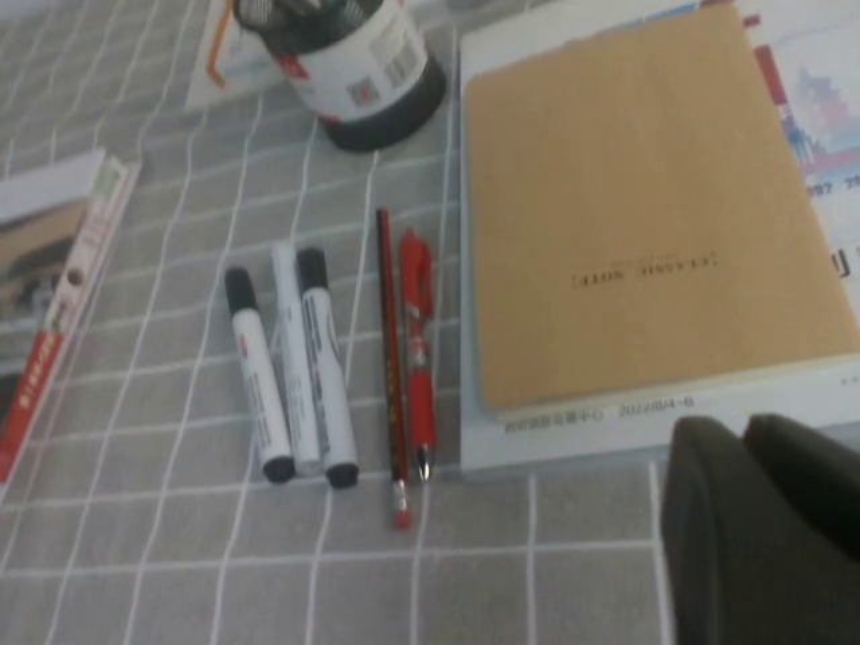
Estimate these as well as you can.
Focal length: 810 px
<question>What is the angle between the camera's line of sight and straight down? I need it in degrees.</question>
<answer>40</answer>
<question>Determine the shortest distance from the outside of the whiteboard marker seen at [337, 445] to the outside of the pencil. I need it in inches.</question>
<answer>0.6</answer>
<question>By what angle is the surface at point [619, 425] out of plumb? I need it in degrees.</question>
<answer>87</answer>
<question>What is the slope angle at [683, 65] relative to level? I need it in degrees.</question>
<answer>5</answer>
